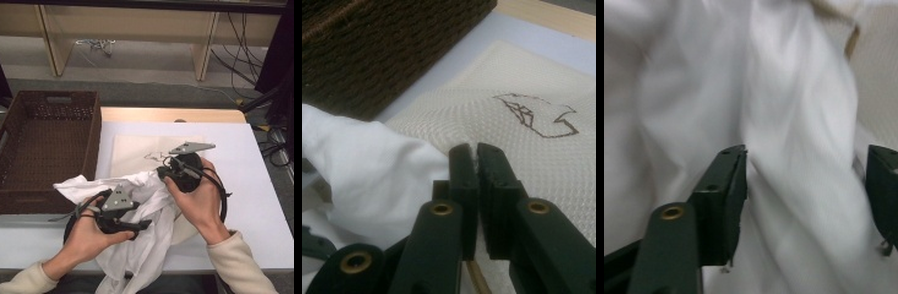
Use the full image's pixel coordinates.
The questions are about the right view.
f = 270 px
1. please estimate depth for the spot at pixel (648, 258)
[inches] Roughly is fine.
About 2 in
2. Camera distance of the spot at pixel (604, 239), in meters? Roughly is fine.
About 0.18 m
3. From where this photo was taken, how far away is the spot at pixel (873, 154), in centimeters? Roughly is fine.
About 9 cm
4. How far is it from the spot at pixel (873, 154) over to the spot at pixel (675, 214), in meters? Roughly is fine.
About 0.07 m
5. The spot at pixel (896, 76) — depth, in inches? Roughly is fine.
About 7 in
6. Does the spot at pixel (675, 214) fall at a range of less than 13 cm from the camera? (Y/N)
Y
